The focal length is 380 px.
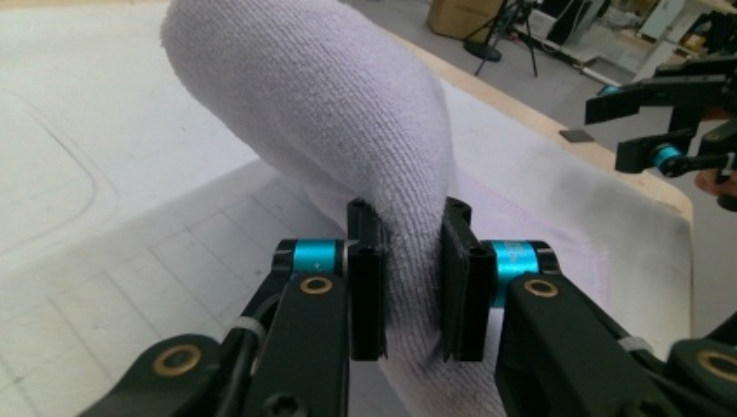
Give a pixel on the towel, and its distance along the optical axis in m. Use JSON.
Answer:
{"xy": [331, 112], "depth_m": 0.093}

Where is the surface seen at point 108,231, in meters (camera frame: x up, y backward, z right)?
(-0.011, -0.174, -0.121)

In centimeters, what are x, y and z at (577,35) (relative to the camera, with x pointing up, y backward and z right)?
(137.4, -297.4, 166.1)

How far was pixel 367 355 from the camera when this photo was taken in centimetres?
8.5

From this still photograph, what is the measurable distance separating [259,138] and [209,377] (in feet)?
0.252

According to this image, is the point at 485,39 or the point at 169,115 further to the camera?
the point at 485,39

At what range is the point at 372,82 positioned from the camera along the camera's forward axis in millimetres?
95

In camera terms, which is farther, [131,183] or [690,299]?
[690,299]

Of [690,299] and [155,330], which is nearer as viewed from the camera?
[155,330]

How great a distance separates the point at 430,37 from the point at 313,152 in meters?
2.657

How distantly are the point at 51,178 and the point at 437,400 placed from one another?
0.209 meters

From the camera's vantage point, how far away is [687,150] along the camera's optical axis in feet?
0.782

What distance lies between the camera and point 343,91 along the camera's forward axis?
3.66 inches

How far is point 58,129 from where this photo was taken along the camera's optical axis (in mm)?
211

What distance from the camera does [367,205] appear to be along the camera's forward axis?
0.315 ft

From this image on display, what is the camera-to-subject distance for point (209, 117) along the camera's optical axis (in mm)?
254

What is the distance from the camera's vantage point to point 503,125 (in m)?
0.362

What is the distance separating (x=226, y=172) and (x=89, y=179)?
0.067 m
